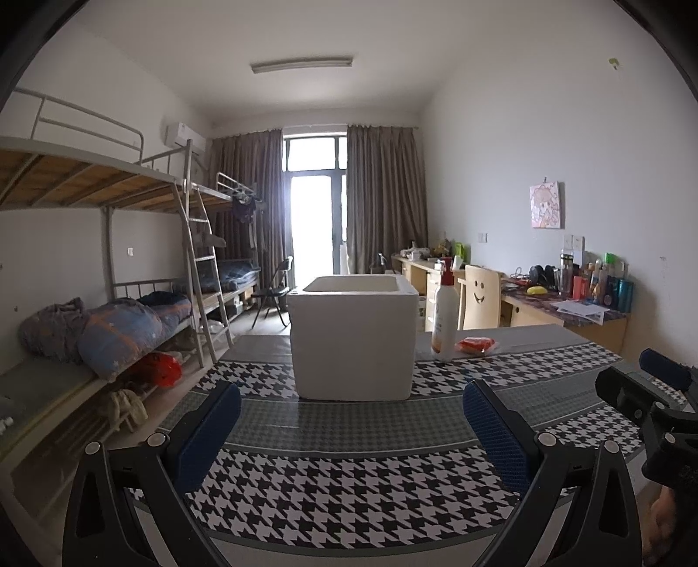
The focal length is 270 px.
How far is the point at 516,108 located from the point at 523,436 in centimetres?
230.3

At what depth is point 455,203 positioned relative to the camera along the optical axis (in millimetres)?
2767

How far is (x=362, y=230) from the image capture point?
12.540ft

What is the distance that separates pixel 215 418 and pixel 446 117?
11.933 feet

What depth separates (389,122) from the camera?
11.408 ft

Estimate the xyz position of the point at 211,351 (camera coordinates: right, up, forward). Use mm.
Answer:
(-1009, -342, 1735)

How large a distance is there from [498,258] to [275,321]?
98.93 inches

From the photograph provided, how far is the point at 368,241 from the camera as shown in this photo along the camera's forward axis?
386.7cm

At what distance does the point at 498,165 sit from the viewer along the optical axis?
1.800 m

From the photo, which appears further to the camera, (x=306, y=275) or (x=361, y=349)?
(x=306, y=275)

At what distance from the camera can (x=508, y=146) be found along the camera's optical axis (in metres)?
1.592

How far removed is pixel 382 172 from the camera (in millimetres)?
3657

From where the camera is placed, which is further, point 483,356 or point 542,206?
point 542,206

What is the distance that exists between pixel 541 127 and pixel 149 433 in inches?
121.19

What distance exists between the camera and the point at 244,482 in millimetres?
217

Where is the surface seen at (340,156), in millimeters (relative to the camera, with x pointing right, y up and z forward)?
(-174, 2287, 3726)

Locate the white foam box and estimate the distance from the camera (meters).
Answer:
(352, 338), 0.353 meters

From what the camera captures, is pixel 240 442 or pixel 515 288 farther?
pixel 515 288
